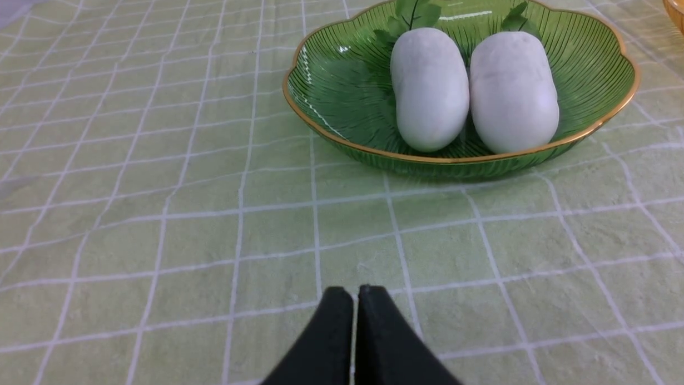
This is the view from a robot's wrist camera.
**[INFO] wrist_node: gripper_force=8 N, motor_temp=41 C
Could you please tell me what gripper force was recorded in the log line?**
The recorded gripper force was 8 N.

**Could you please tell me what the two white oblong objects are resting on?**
They are resting on a green plate with a gold-coloured rim.

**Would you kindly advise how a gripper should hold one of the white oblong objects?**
Gently, around its middle.

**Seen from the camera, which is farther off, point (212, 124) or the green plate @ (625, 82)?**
Point (212, 124)

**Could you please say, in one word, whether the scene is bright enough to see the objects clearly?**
Yes

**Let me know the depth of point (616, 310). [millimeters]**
About 245 millimetres

